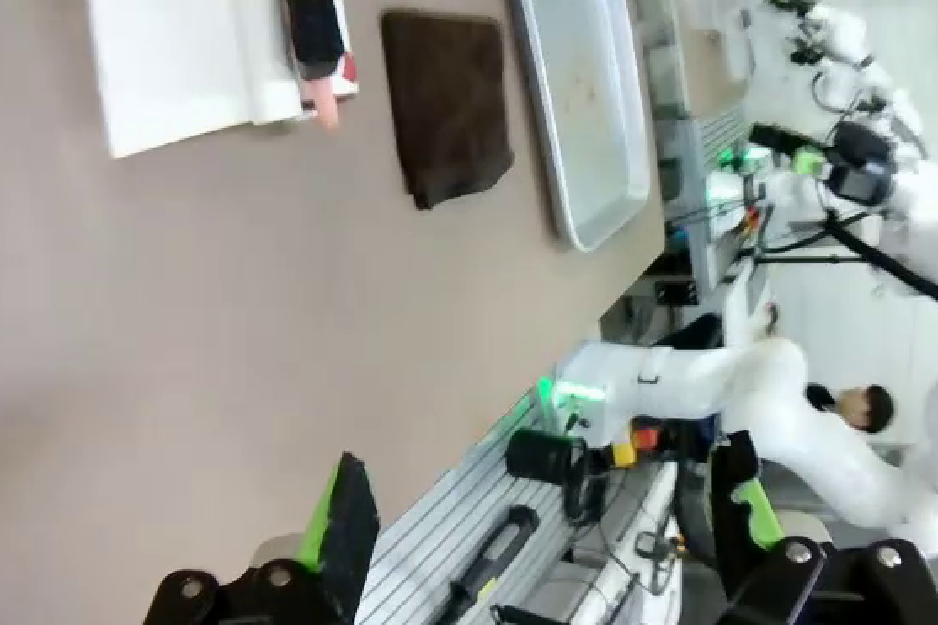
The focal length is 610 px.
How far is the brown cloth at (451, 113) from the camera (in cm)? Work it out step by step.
True span ≈ 16.1 cm
Endpoints: (439, 16), (462, 193)
Span in the image = √((462 - 439)² + (193 - 16)²) = 178 px
Depth = focal length × true span / span in the image = 610 × 16.1 / 178 = 55.2 cm
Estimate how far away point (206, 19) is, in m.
0.276
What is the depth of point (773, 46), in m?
3.112
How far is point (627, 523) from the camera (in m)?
1.124
